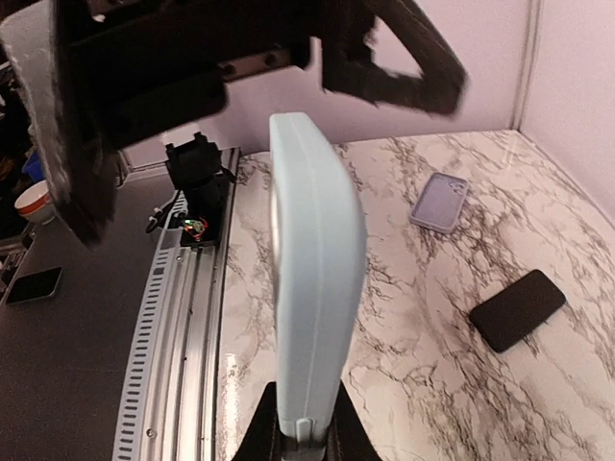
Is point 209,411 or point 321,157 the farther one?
point 209,411

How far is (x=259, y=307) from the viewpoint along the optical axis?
0.423 m

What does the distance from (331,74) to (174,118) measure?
65 mm

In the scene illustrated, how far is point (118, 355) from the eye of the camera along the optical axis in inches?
15.02

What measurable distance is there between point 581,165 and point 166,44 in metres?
0.792

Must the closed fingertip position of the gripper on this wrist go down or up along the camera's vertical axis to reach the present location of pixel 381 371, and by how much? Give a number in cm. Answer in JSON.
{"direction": "down", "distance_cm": 10.8}

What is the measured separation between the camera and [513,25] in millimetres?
582

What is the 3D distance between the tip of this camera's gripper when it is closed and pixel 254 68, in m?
0.124

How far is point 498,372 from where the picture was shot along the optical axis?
31.1 centimetres

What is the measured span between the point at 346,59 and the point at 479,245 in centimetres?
43.3

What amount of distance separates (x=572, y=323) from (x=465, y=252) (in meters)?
0.195

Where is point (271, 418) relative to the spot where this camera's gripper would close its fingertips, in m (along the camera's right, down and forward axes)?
(-0.008, -0.005, -0.022)

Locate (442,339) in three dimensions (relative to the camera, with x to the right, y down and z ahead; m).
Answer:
(0.170, 0.133, 0.356)

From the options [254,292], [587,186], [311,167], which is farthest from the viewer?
[587,186]

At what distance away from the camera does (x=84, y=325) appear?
421 mm

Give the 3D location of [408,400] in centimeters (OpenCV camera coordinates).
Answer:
(11.7, 18.5, 30.9)

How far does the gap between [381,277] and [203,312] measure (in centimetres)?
24.5

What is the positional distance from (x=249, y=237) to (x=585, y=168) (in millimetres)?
709

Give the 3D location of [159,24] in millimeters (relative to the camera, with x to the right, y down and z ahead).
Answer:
(-48, -70, 92)

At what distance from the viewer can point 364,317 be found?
39.5 centimetres

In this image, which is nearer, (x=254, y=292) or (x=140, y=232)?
(x=254, y=292)

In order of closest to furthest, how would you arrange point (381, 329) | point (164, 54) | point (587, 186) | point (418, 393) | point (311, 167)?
point (311, 167)
point (164, 54)
point (418, 393)
point (381, 329)
point (587, 186)

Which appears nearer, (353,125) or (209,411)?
(209,411)

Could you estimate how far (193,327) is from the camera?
0.409 metres

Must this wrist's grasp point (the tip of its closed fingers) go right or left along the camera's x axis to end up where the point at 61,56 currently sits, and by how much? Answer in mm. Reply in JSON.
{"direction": "left", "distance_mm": 59}

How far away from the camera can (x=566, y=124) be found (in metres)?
0.556

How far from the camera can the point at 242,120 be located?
28.00 inches
